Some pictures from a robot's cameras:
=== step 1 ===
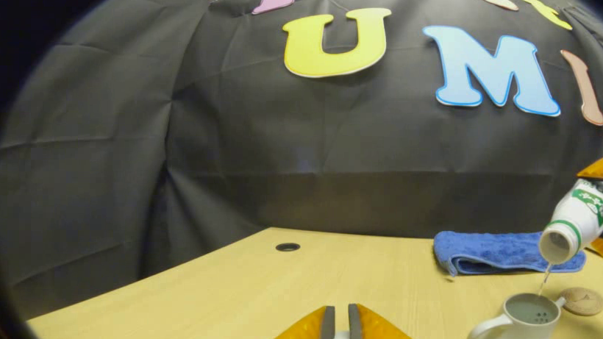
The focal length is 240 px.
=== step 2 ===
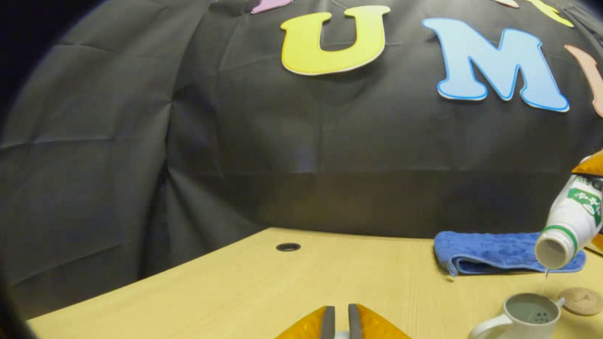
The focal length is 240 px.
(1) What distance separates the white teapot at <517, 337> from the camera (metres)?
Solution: 0.073
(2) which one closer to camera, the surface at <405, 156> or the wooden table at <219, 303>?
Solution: wooden table at <219, 303>
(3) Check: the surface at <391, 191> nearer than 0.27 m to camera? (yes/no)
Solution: no
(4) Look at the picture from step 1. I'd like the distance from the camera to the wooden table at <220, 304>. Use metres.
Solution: 0.287
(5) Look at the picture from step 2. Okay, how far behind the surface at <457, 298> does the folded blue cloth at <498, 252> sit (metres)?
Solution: 0.061
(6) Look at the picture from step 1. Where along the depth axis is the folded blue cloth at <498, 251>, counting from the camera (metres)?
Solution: 0.304
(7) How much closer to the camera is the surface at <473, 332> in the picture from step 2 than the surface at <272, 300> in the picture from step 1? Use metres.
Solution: 0.193
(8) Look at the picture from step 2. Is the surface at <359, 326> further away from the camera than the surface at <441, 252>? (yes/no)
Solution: no
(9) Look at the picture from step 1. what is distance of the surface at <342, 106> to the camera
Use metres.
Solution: 0.629
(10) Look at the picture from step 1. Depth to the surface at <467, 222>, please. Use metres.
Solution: 0.496
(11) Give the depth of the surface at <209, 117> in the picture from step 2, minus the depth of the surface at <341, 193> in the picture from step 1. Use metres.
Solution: 0.125
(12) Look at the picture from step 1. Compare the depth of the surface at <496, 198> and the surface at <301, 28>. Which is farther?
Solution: surface at <301, 28>
